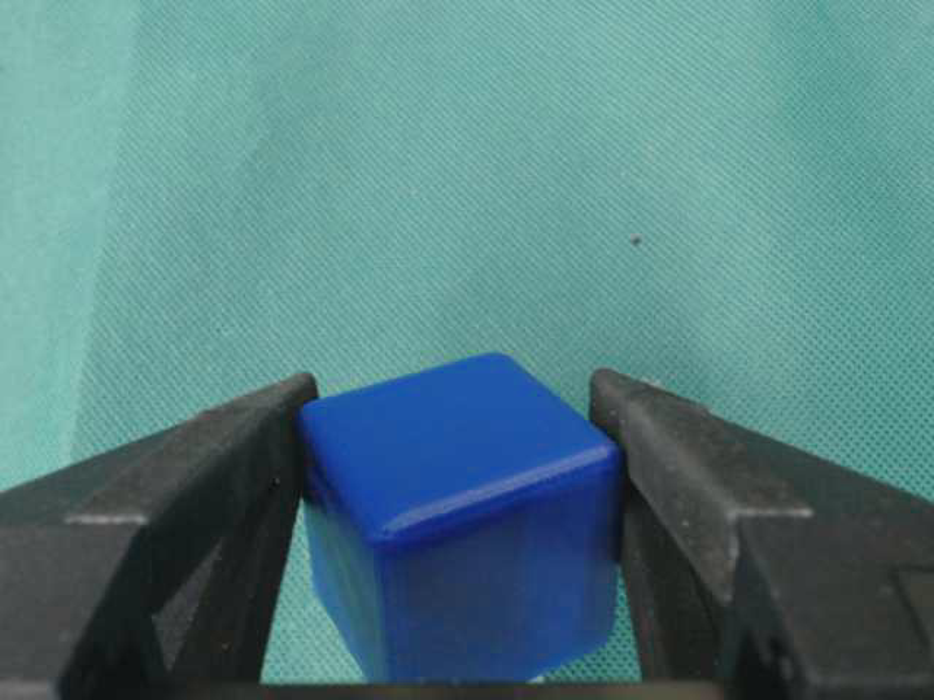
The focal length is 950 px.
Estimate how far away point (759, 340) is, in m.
0.21
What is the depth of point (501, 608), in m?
0.14
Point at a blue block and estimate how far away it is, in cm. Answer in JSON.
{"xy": [461, 514], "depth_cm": 12.7}
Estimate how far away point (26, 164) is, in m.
0.22
